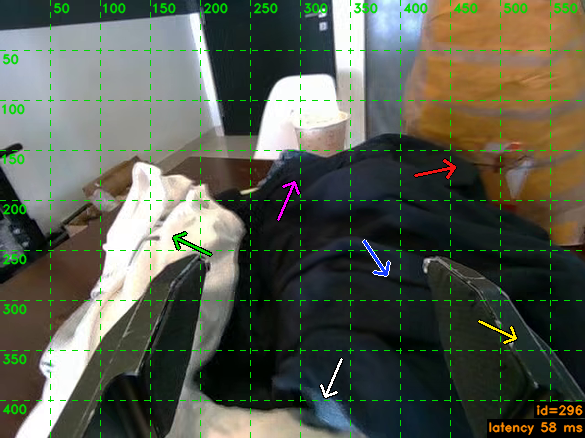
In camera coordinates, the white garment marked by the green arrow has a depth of 25.4 centimetres.
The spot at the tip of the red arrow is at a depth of 34.1 centimetres.
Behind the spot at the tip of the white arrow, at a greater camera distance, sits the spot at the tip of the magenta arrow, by 22.3 centimetres.
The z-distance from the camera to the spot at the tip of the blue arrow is 21.2 centimetres.
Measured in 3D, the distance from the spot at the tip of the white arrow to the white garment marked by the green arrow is 14.8 centimetres.
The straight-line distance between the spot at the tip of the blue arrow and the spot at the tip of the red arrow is 17.8 centimetres.
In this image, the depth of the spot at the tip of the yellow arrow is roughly 7.3 centimetres.
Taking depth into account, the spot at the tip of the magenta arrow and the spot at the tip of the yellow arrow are 32.1 centimetres apart.
